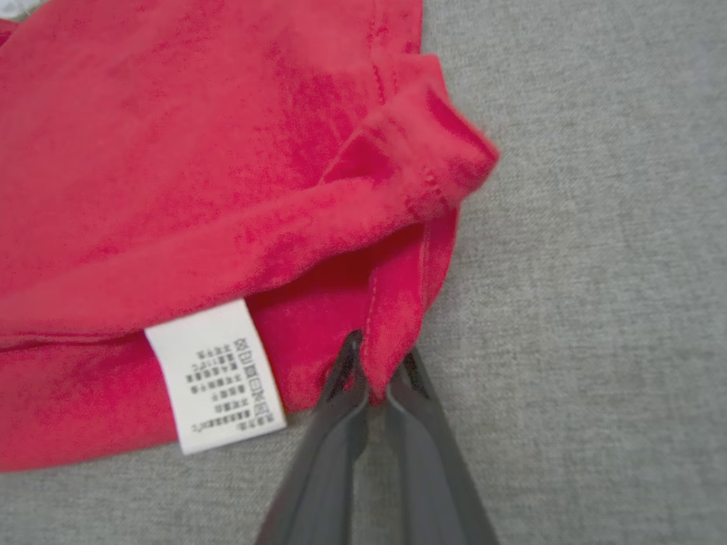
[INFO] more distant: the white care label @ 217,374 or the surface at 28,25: The surface at 28,25.
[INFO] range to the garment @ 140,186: 130 mm.
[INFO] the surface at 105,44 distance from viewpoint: 165 mm.
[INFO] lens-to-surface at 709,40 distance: 113 mm.
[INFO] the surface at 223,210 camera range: 118 mm.
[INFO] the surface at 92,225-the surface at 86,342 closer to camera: The surface at 86,342.
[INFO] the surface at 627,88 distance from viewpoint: 111 mm.
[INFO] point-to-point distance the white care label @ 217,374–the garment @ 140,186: 79 mm.
